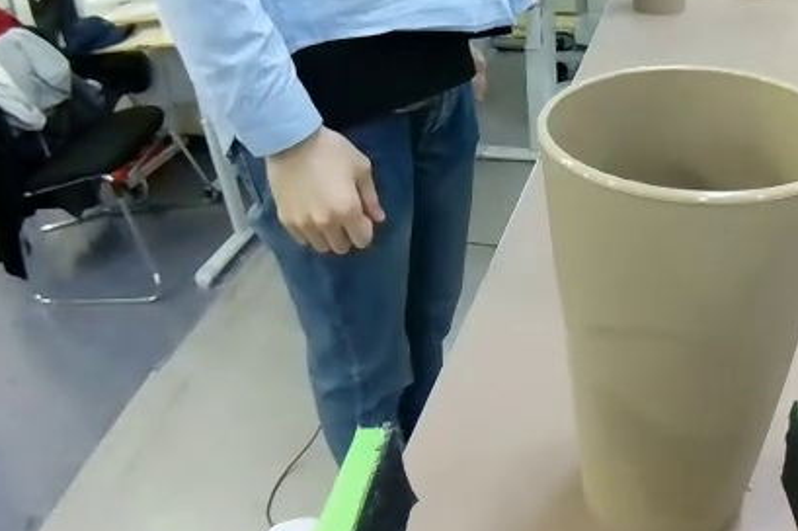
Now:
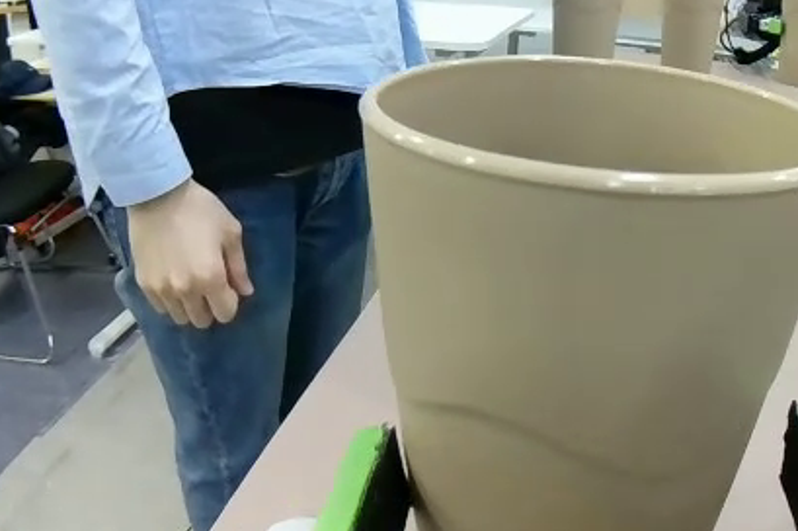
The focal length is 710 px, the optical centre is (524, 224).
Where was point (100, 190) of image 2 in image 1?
[236, 143]
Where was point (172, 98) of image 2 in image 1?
[295, 54]
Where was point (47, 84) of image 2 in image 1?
[125, 35]
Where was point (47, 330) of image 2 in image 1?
[153, 269]
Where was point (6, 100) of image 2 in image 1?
[85, 56]
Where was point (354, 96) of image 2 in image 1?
[456, 34]
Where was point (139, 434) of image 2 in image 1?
[254, 356]
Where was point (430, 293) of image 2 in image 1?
[635, 257]
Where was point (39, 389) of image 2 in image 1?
[152, 326]
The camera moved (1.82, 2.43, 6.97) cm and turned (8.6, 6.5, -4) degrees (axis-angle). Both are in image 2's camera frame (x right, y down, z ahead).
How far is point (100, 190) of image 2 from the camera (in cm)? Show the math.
Same point in image 1: (236, 143)
Lens distortion: too large to triangulate
Estimated depth ~ 50.3 cm
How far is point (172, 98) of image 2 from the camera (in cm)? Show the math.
Same point in image 1: (295, 54)
Lens distortion: too large to triangulate
Estimated depth ~ 52.7 cm
